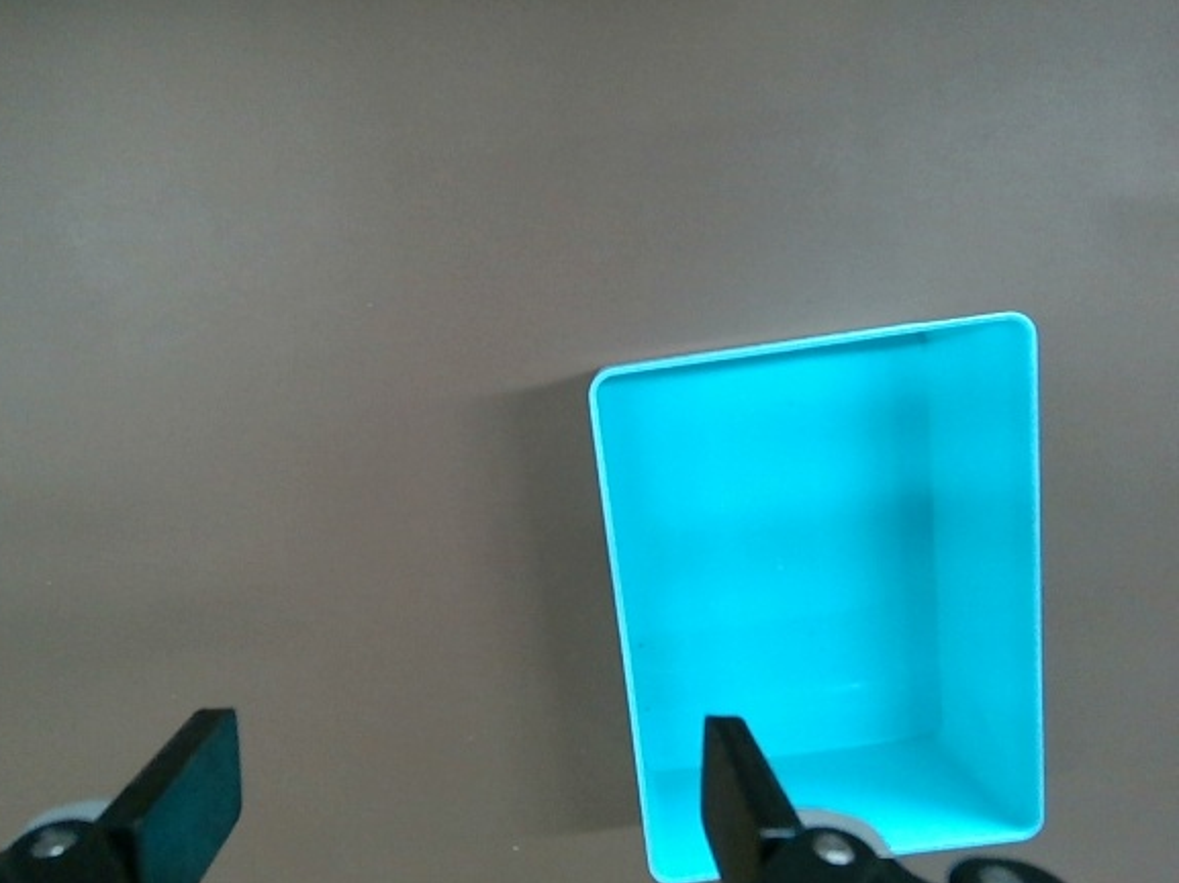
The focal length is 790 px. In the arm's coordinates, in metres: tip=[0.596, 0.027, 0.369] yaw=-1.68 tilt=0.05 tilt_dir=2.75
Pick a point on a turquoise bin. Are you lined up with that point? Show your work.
Turquoise bin: pixel (822, 501)
Where the gripper would land: (515, 444)
Gap right in the image ≈ 0.208 m
Gap up in the image ≈ -0.043 m
Image right, in the arm's axes = (cos(yaw), sin(yaw)) = (cos(-1.68), sin(-1.68)) = (-0.109, -0.994)
Image up, in the arm's axes = (-sin(yaw), cos(yaw)) = (0.994, -0.109)
Move = gap right · image right + gap up · image up = 0.208 · (-0.109, -0.994) + (-0.043) · (0.994, -0.109) = (-0.065, -0.202) m
Target = tip + move = (0.596, 0.027) + (-0.065, -0.202) = (0.531, -0.175) m
Length of the move = √((-0.065)² + (-0.202)²) = 0.212 m
Lined up (within 0.02 m)? 0.212 ≥ 0.02, so no
